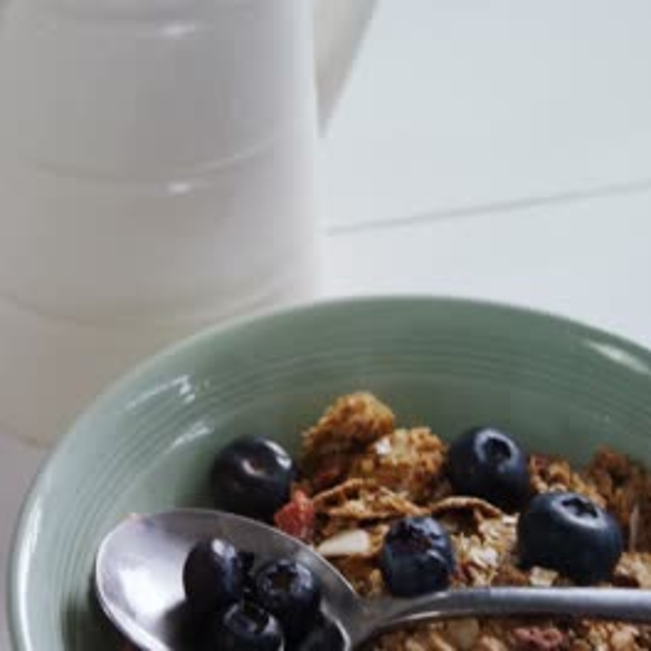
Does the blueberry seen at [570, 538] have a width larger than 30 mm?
Nope
